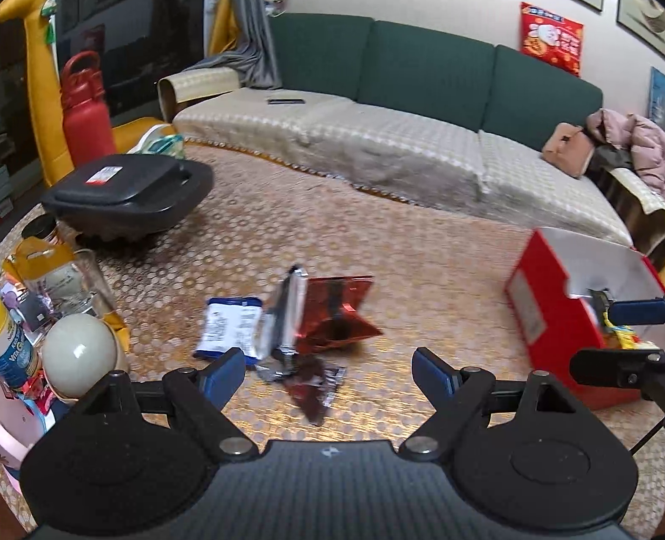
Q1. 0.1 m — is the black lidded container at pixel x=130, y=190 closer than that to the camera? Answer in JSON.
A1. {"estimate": false}

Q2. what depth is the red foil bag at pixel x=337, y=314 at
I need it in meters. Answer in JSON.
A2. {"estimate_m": 0.289}

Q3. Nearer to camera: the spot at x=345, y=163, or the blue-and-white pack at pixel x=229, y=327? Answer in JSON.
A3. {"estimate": "blue-and-white pack at pixel x=229, y=327"}

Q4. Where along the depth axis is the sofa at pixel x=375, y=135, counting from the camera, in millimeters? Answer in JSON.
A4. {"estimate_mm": 997}

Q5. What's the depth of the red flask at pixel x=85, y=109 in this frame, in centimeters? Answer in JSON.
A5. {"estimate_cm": 38.4}

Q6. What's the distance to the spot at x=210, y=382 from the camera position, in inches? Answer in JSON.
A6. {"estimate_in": 4.0}

